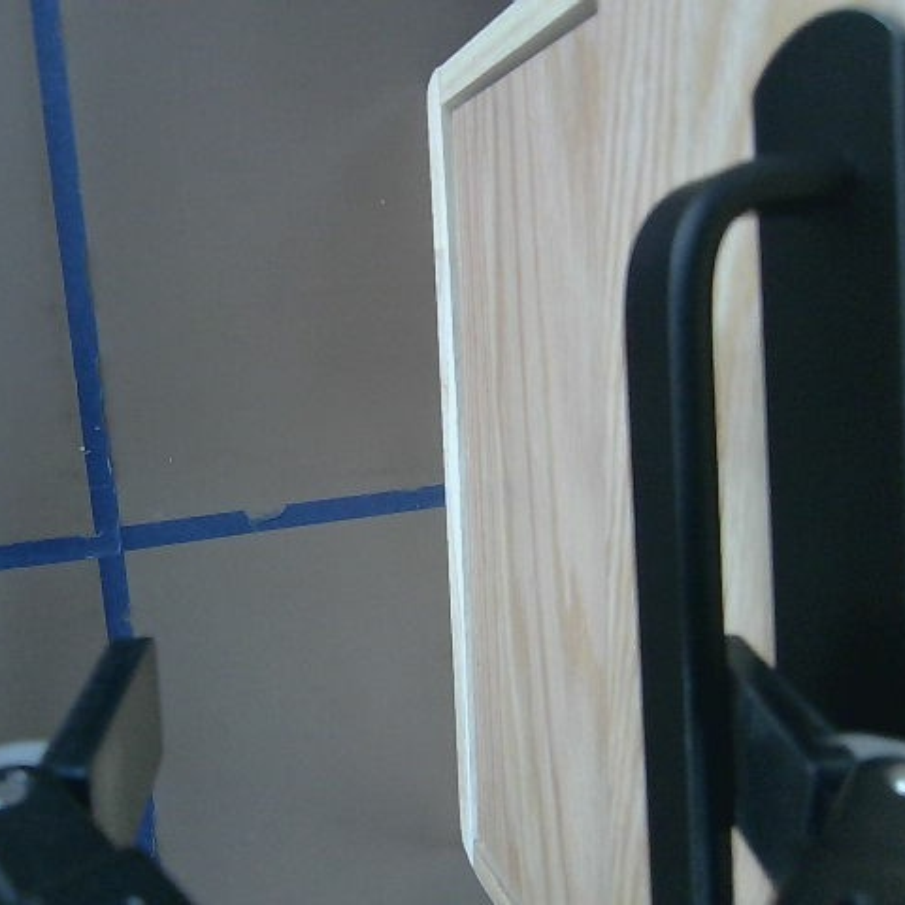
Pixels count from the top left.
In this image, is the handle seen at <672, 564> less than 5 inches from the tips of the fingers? yes
